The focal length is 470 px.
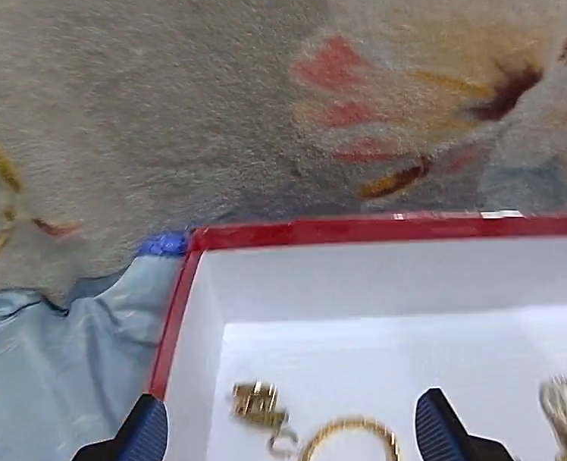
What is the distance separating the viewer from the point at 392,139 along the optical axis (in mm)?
303

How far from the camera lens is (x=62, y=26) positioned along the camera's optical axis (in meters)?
0.238

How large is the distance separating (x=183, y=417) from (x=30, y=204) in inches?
8.13

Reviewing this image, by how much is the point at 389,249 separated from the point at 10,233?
0.970 ft

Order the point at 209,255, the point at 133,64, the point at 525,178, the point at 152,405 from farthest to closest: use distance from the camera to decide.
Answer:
the point at 525,178, the point at 209,255, the point at 133,64, the point at 152,405

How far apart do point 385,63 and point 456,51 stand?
45 mm

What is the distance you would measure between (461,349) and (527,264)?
75 mm

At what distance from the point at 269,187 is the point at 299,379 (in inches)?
5.34

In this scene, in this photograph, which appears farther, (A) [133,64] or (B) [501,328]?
(B) [501,328]

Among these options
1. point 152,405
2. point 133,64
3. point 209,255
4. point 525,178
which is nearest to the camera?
point 152,405

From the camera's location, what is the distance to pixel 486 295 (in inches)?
12.25

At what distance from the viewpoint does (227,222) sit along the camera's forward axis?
1.178ft

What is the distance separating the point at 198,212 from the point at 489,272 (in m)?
0.215

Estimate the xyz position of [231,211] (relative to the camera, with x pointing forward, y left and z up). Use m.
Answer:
(0.350, 0.039, 0.015)

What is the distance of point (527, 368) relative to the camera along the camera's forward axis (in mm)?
280

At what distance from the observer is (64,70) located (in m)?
0.257

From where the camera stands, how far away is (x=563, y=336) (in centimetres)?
29.7

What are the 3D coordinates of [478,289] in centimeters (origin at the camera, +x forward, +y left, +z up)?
(30.7, -13.7, -3.9)

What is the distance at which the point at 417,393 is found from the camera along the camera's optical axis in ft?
0.906

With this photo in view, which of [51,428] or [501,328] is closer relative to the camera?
[51,428]

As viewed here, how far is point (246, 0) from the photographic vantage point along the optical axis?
0.781ft

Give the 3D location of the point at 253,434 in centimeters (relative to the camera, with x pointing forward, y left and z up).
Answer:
(26.4, 1.8, -12.3)

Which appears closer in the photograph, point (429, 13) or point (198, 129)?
point (429, 13)
